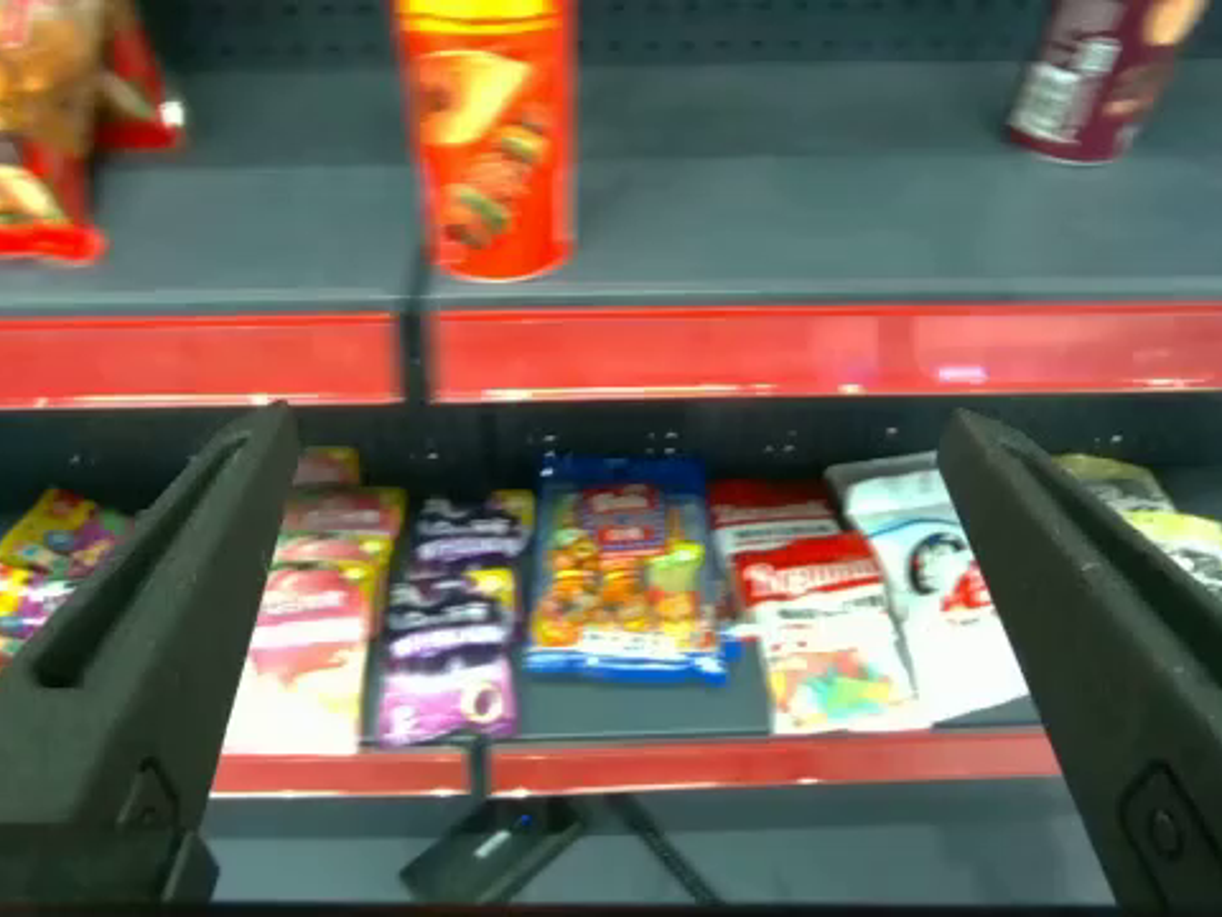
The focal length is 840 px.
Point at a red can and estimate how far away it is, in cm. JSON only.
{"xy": [487, 128], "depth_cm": 32.6}
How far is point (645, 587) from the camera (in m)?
0.714
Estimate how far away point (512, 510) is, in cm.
78.6
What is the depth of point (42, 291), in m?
0.370
